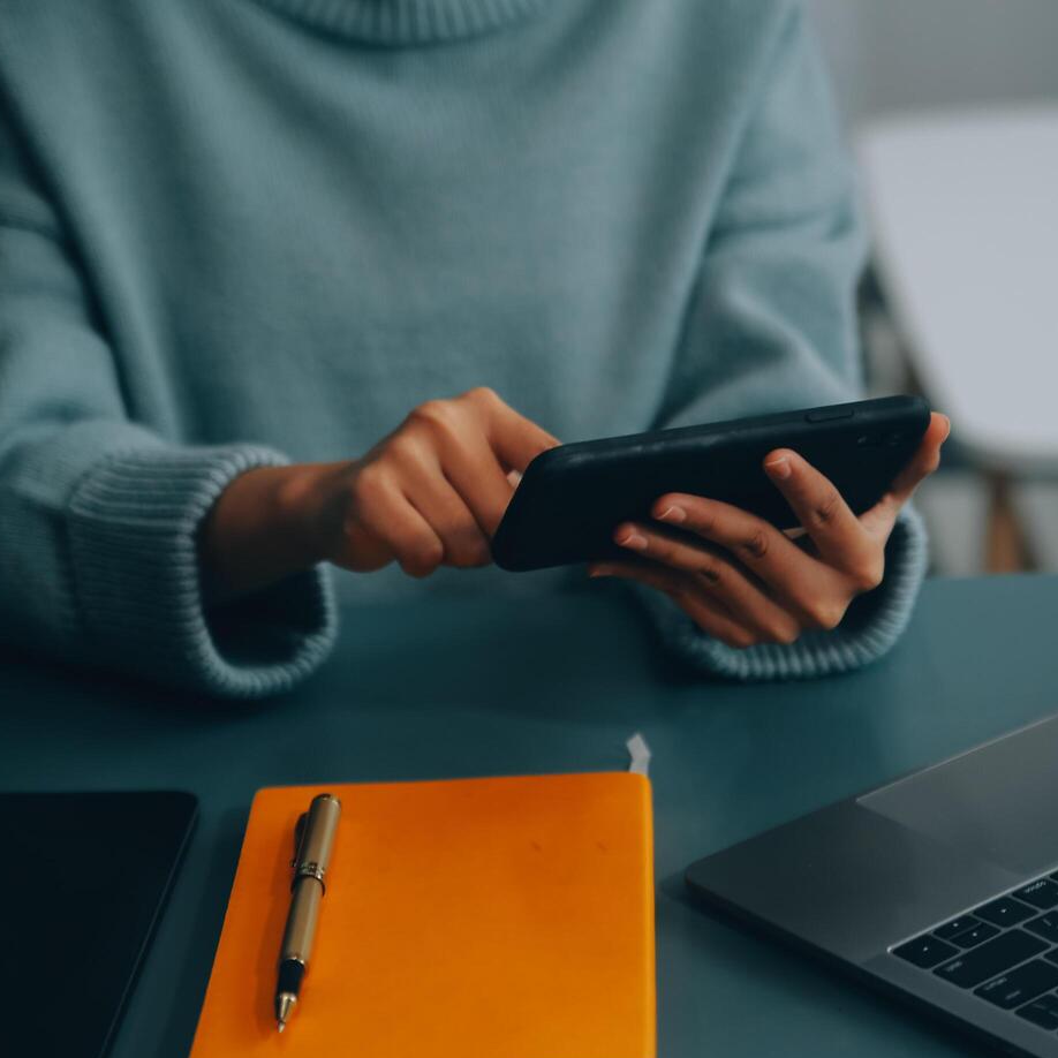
Q1. Estimate the distance from the camera to the spot at (212, 773). Use a full sentence.
A1. The camera sees the spot at (212, 773) at a depth of 91.2 cm.

Q2. What's the camera depth reading for the black smartphone? Use a full sentence.
A2. Judging by eye, the black smartphone is 84.4 cm from the camera.

Q3. Say how far the black smartphone located at (704, 468) is from the spot at (335, 503). Use a full sentence.
A3. distance from the black smartphone located at (704, 468) to the spot at (335, 503) is roughly 14.6 cm

